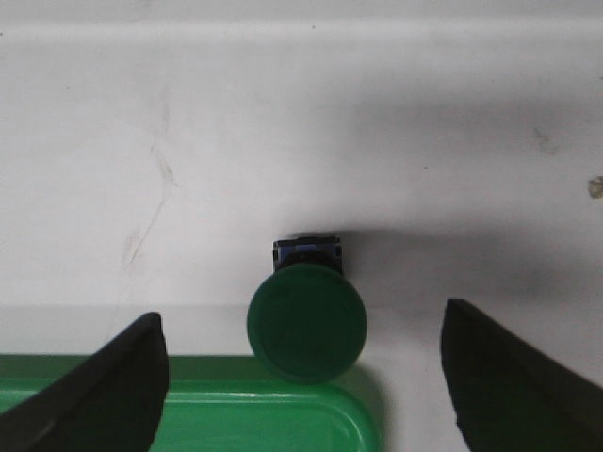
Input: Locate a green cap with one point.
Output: (307, 321)
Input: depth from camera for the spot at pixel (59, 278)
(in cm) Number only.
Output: 22.9
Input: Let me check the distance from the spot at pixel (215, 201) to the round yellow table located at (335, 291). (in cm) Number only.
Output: Can't see any round yellow table
